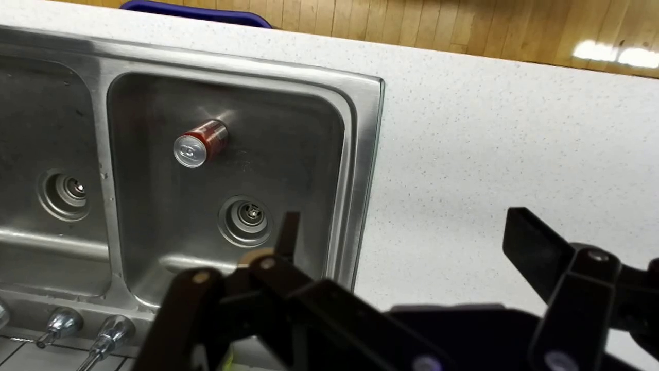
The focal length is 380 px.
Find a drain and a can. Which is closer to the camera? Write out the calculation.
Drain: pixel (243, 215), depth ≈ 78.2 cm
Can: pixel (202, 140), depth ≈ 59.5 cm
Comparison: 59.5 < 78.2
Closer: can
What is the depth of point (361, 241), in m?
0.597
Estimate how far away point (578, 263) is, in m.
0.110
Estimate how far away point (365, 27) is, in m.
1.296
